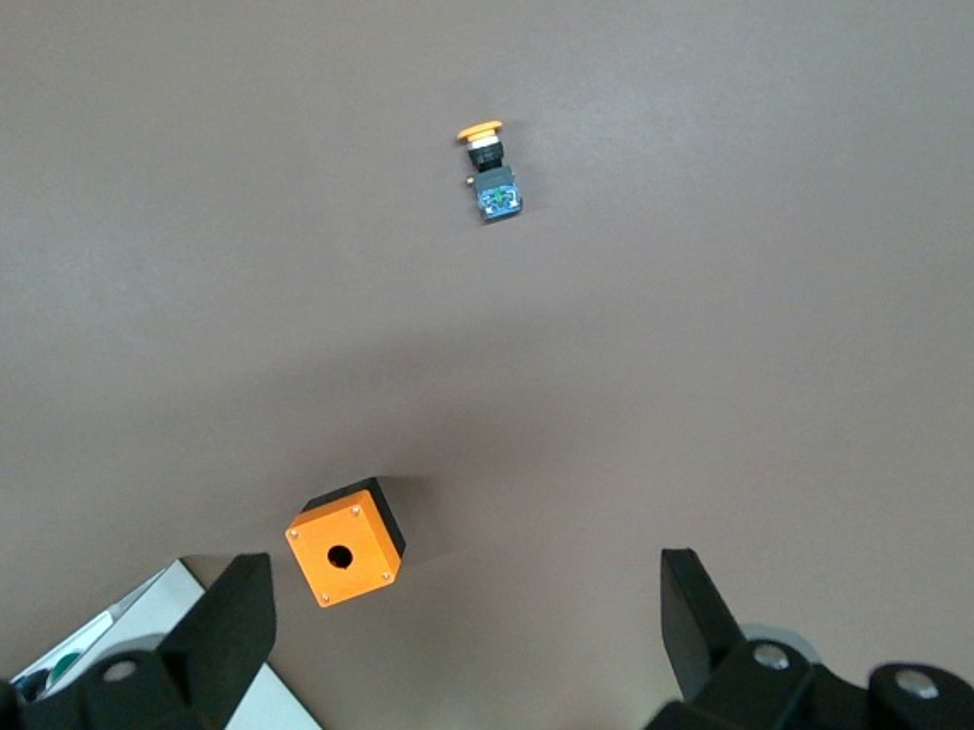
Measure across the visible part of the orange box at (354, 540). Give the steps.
Physical span ≈ 8.9 cm
Edge pixels: (299, 565), (395, 522)
Span in the image = √((395 - 299)² + (565 - 522)²) = 105 px
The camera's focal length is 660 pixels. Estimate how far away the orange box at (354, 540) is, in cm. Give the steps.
Depth = focal length · physical span / span in the image = 660 · 8.9 / 105 = 55.9 cm
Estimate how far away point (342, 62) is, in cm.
55.6
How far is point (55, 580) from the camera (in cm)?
63.4
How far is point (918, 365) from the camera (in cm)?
58.7
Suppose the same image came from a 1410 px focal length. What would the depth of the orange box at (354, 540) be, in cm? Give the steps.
Depth = focal length · physical span / span in the image = 1410 · 8.9 / 105 = 119.5 cm
